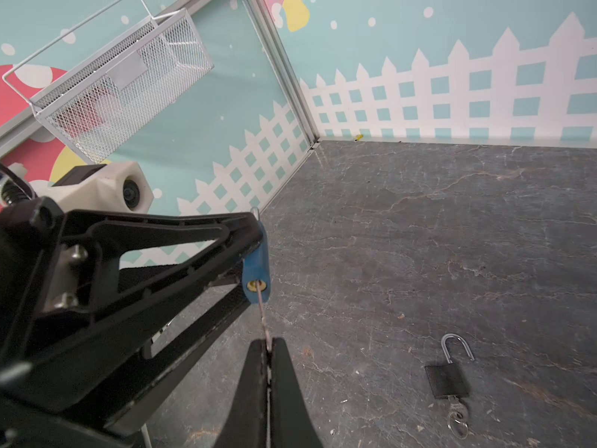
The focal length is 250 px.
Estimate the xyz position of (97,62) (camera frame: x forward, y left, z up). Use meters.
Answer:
(0.378, 0.341, 0.257)

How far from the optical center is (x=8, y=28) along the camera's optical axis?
31.9 centimetres

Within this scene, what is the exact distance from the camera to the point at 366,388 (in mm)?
326

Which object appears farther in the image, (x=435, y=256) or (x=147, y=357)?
(x=435, y=256)

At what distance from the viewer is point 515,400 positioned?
0.908ft

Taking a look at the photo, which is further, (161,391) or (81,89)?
(81,89)

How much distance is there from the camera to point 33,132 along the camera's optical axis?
349 mm

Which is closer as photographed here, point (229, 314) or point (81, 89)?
point (229, 314)

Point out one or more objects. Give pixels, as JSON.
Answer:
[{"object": "thin metal key", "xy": [262, 312]}]

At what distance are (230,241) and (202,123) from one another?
554 mm

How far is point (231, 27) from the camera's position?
55.2 cm

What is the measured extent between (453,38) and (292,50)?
0.354 metres

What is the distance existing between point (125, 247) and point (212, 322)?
0.157ft

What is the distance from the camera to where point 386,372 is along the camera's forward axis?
0.329 m

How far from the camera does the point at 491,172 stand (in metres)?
0.441

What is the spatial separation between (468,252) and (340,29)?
1.515 feet

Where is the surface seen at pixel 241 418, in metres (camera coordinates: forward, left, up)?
(0.060, 0.014, -0.044)

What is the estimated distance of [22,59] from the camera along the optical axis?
336 mm
